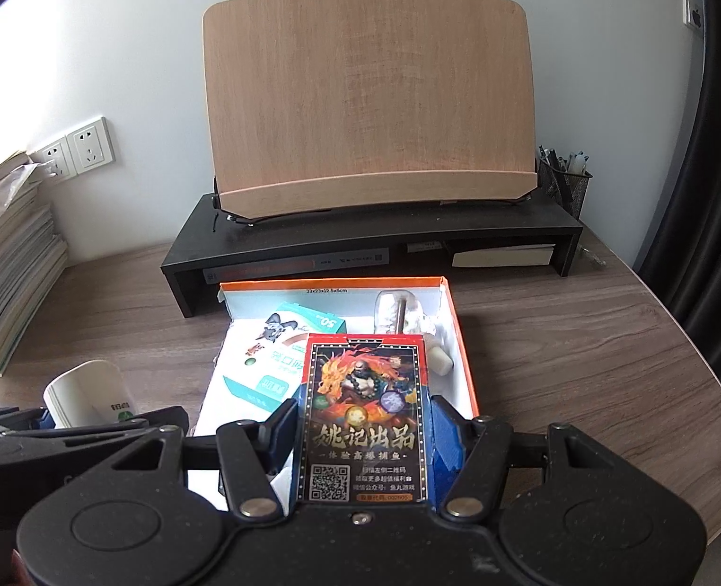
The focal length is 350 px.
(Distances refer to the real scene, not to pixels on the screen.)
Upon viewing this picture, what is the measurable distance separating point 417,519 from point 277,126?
38.7 cm

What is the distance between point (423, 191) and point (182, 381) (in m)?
0.325

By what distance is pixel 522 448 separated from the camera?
3.27 inches

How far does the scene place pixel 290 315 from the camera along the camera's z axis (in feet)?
1.061

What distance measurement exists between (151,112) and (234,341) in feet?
1.240

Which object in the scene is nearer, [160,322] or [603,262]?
[160,322]

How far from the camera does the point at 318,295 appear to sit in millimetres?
345

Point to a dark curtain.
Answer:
(709,225)

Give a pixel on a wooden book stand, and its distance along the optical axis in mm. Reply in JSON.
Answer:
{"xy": [369, 98], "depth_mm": 348}

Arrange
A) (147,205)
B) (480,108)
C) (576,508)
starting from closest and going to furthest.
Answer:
(576,508) < (480,108) < (147,205)

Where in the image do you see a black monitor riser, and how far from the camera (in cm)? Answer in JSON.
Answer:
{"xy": [373, 221], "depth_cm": 37.0}

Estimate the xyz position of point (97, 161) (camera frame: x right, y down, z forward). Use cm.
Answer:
(-42.8, -22.5, 43.0)

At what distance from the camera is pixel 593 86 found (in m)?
0.441

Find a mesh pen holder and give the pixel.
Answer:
[563,181]

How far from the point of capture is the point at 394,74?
1.107 feet

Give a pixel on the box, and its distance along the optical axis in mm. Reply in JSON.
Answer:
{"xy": [463, 368], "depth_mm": 252}

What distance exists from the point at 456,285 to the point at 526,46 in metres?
0.326

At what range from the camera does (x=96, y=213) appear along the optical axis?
48.5 centimetres

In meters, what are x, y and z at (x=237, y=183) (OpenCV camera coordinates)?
(-0.138, -0.125, 0.371)

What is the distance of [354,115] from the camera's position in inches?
13.95

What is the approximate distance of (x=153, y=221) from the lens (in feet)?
1.693

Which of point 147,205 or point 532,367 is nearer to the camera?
point 532,367
